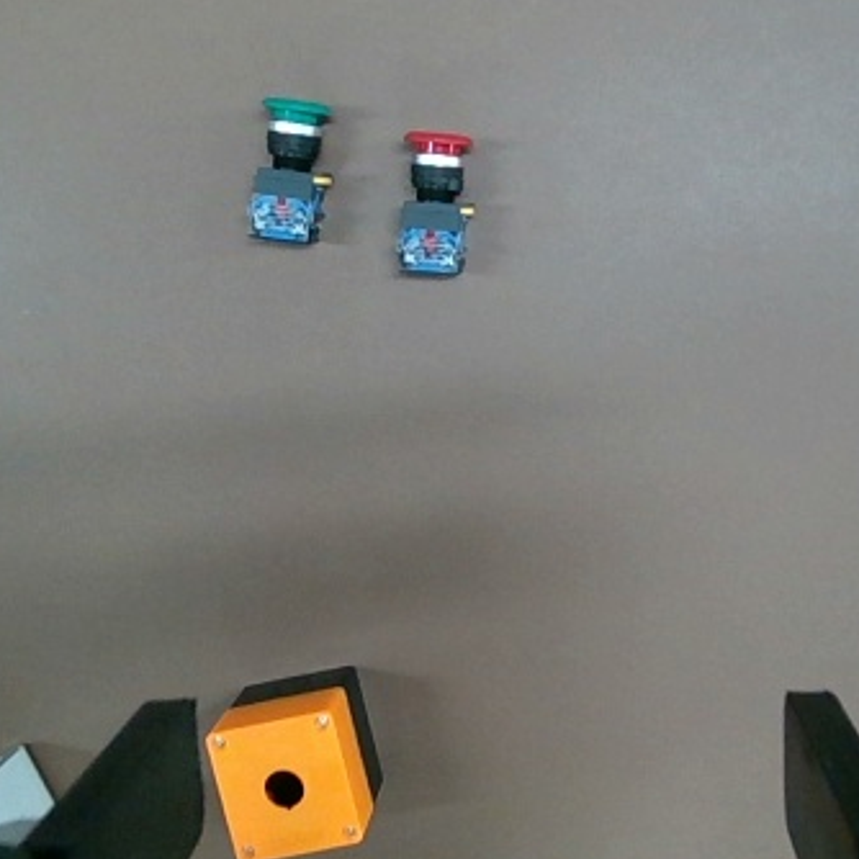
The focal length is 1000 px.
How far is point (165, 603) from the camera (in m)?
0.60
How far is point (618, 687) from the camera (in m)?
0.60
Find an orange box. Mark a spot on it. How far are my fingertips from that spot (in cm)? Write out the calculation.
Where the fingertips would meet: pixel (493, 713), depth ≈ 16.4 cm
Orange box: pixel (291, 747), depth ≈ 54.4 cm
Forward = object depth - fingertip depth = 54.4 - 16.4 = 38.0 cm
Right of the fingertips ≈ -13.6 cm
Down from the fingertips ≈ 15.8 cm
Straight-line distance = sqrt(forward^2 + right^2 + down^2) = sqrt(38.0^2 + (-13.6)^2 + 15.8^2) = 43.3 cm
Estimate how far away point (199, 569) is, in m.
0.60
